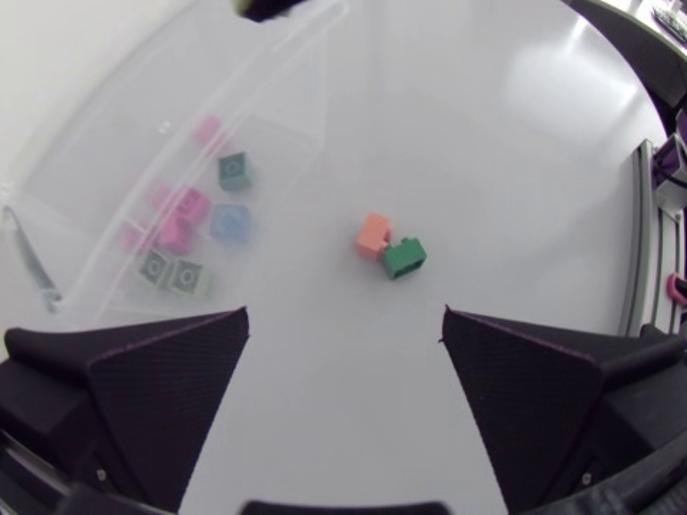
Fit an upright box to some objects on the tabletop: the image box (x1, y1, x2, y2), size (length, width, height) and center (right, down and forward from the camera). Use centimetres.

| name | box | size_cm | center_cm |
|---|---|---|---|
| green toy block | [381, 237, 427, 280] | [3.4, 2.4, 3.0] | [5.0, 0.4, 27.7] |

